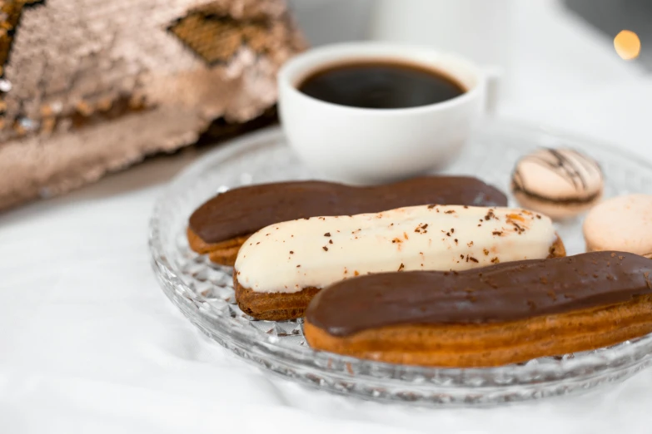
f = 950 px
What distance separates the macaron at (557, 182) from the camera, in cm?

About 41.1 centimeters from the camera.

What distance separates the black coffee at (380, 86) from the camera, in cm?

About 44.8 centimeters from the camera.

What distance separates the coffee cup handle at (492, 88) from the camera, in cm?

About 53.1 centimeters from the camera.

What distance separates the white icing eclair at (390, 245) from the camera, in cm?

About 35.7 centimeters from the camera.

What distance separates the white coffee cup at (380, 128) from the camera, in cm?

About 41.2 centimeters from the camera.

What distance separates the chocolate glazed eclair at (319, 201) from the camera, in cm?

About 39.1 centimeters from the camera.

